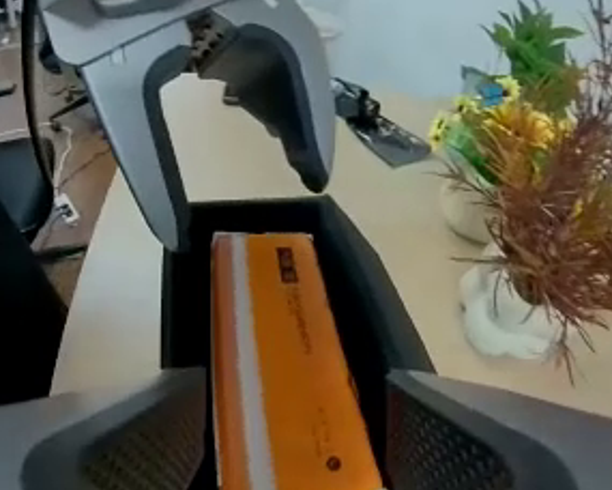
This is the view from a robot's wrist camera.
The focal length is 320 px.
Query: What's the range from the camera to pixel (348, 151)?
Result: The depth is 0.488 meters.
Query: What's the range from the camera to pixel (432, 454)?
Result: The depth is 0.070 meters.
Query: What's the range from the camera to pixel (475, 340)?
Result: The depth is 0.280 meters.
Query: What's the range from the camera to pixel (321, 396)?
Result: The depth is 0.150 meters.
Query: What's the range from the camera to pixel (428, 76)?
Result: The depth is 1.246 meters.
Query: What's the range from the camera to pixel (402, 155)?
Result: The depth is 0.497 meters.
